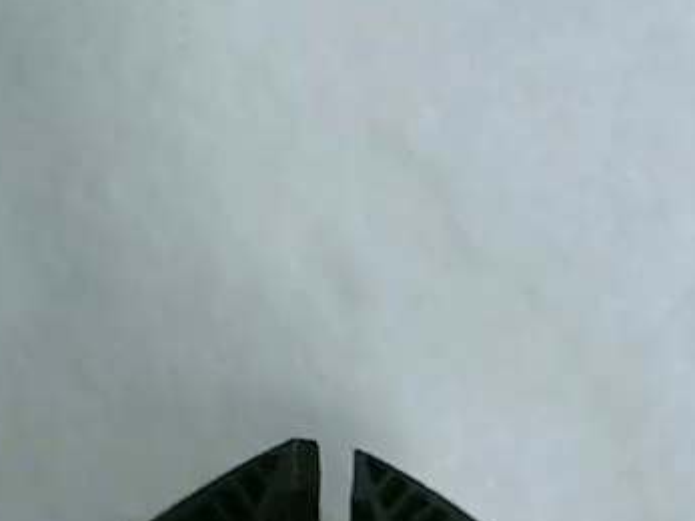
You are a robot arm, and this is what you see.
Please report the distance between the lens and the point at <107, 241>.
166 millimeters
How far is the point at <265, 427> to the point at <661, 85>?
95 millimeters
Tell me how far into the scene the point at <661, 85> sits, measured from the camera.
167 millimeters
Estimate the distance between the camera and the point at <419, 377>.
160 millimeters
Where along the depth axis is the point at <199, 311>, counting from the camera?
163 millimeters
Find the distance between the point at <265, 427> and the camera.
158 millimeters
